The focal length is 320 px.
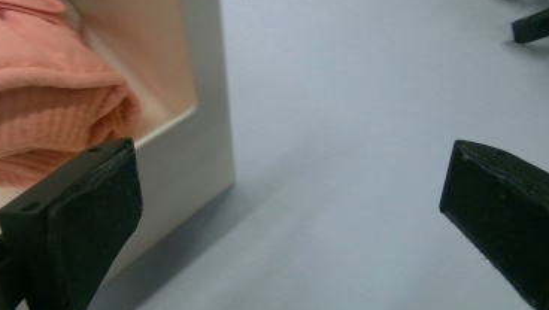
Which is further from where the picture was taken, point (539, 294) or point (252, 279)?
point (252, 279)

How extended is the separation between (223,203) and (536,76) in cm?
29.0

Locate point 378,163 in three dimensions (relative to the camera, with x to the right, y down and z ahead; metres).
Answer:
(0.073, 0.006, 0.228)

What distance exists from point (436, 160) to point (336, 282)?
117 millimetres

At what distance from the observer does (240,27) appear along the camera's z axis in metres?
0.291

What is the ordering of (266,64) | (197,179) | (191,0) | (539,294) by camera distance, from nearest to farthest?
1. (539,294)
2. (191,0)
3. (197,179)
4. (266,64)

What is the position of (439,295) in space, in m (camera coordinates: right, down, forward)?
(0.095, 0.081, 0.185)

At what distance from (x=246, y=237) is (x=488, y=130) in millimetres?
202

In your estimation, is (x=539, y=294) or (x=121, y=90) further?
(x=121, y=90)

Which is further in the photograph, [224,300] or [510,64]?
[510,64]

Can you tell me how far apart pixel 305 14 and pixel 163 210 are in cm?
23.0

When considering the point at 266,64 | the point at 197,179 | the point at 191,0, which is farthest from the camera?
the point at 266,64

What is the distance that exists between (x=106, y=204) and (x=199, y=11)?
6.3 cm

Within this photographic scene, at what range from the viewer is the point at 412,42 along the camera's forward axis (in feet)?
0.970

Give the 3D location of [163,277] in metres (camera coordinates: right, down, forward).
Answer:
(-0.062, 0.069, 0.178)

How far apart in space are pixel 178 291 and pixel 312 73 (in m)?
0.189

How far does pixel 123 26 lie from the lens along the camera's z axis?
21.0cm

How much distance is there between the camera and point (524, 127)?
25.4cm

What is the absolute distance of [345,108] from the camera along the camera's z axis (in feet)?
0.825

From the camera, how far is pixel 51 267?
0.060 m

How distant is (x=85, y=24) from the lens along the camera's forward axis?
0.858ft

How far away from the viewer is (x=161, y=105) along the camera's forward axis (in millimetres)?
233

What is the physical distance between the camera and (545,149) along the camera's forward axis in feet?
0.801
